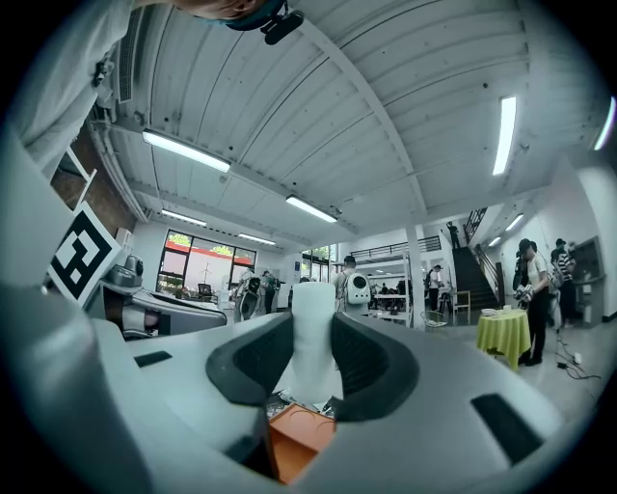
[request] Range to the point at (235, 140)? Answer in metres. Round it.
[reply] 1.58 m.
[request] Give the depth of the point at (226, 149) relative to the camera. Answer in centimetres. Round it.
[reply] 170 cm.
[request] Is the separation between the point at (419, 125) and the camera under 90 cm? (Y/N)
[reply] N.
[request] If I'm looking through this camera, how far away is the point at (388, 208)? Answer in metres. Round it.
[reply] 3.01 m.
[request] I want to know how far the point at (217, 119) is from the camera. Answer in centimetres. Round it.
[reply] 124 cm.
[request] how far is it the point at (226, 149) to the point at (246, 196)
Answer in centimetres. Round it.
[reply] 120 cm.
